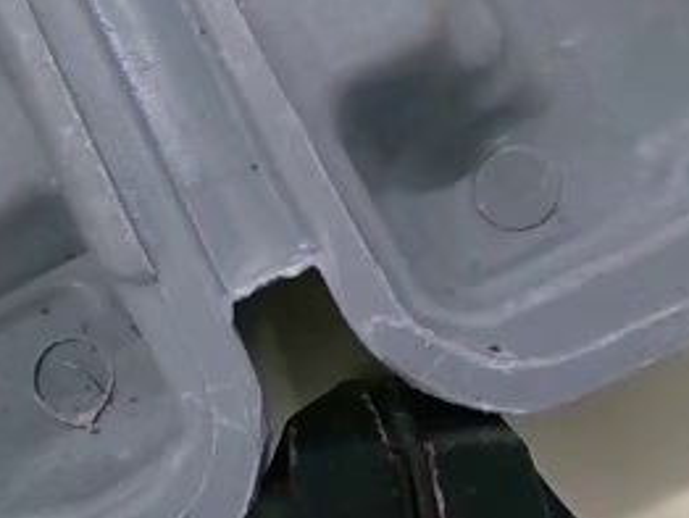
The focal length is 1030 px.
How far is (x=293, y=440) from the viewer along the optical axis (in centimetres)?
8.5

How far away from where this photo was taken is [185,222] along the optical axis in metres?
0.083

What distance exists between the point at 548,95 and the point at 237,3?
31 mm

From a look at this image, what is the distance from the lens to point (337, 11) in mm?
86

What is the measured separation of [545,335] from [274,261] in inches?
0.86

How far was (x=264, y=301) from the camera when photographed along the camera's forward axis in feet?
0.314

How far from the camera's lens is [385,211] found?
0.304ft

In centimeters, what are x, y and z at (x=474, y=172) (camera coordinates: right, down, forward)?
(1.2, -0.8, 9.5)

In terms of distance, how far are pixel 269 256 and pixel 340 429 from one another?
16 millimetres

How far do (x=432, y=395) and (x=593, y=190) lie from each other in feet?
0.080

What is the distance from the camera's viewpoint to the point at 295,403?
0.316ft

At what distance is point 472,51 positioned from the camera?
0.297ft

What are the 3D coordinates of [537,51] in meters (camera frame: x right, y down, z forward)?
(0.018, -0.019, 0.099)

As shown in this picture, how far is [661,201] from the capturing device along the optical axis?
0.094 metres

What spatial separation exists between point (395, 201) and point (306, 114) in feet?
0.045

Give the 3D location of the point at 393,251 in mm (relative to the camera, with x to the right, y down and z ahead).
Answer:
(4, -1, 85)

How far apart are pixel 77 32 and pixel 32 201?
1.5 centimetres

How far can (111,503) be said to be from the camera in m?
0.084
